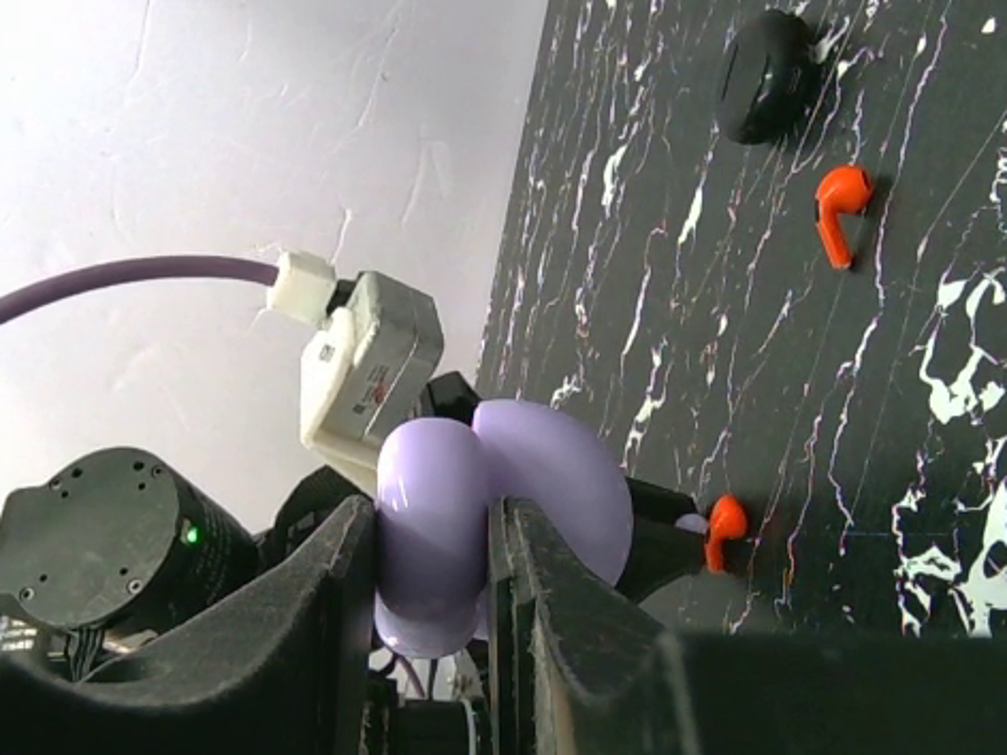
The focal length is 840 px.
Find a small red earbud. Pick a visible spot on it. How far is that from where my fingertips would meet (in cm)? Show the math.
Where the fingertips would meet: at (435, 510), depth ≈ 14.9 cm
Small red earbud: at (843, 195), depth ≈ 26.6 cm
Ahead = object depth − fingertip depth = 26.6 − 14.9 = 11.7 cm
Right of the fingertips ≈ 12.3 cm
Down from the fingertips ≈ -8.7 cm
Straight-line distance = √(ahead² + right² + down²) = √(11.7² + 12.3² + (-8.7)²) = 19.1 cm
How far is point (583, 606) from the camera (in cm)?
9.1
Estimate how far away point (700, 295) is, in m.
0.376
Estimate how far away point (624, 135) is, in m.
0.496
